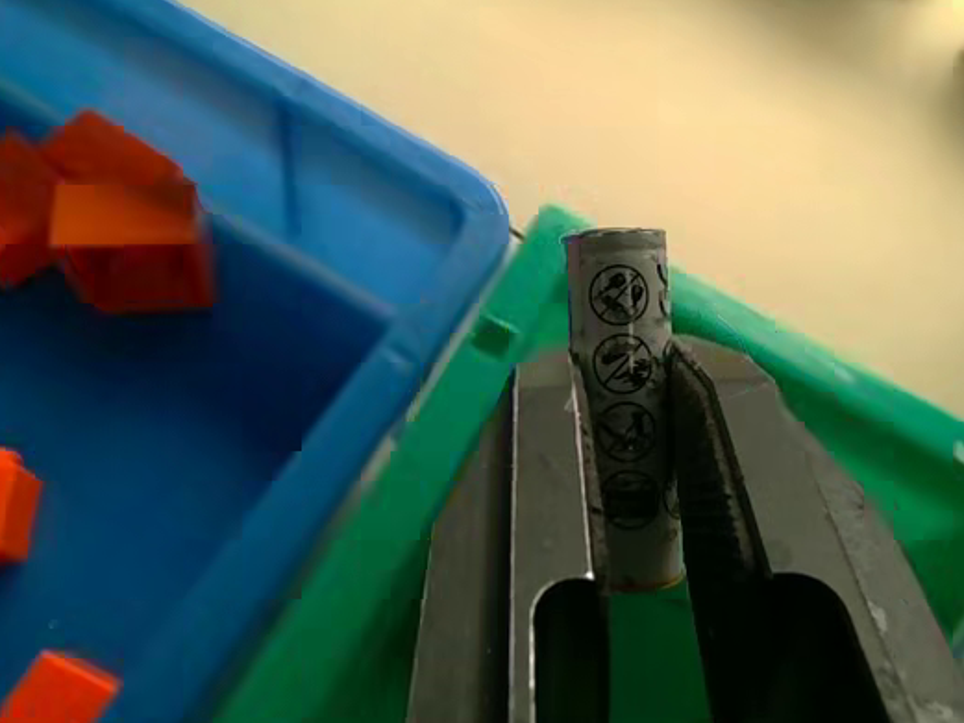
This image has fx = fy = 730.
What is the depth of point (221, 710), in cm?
10.2
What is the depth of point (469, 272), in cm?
15.5
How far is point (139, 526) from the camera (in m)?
0.164
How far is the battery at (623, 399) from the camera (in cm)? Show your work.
Real span ≈ 4.6 cm
Endpoints: (615, 230), (634, 590)
Apparent span = √((634 − 615)² + (590 − 230)²) = 361 px
Depth = focal length × real span / apparent span = 730 × 4.6 / 361 = 9.3 cm
